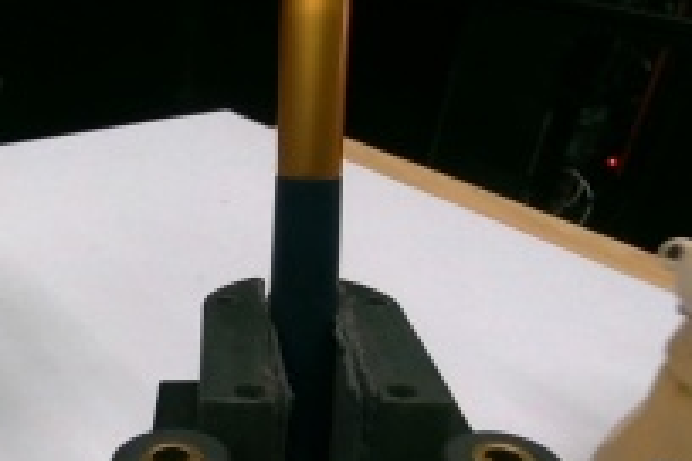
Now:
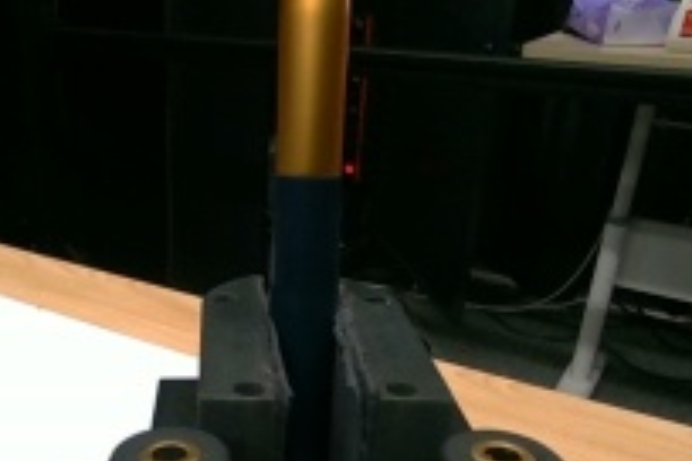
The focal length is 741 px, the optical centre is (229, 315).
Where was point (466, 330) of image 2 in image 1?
out of view
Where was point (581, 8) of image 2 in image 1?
out of view
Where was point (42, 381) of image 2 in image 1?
[427, 239]
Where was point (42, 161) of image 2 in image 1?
hidden
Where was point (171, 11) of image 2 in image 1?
out of view
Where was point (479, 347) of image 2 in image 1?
out of view
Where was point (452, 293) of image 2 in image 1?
out of view
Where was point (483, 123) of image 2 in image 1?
out of view
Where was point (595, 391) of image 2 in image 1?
out of view
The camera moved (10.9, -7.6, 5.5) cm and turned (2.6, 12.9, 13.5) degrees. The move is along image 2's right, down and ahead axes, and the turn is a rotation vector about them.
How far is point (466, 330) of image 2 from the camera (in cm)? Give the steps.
Match in image 1: out of view, so can't triangulate
Estimated depth ≈ 189.7 cm
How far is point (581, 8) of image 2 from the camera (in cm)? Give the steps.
Match in image 1: out of view, so can't triangulate
Estimated depth ≈ 109.5 cm
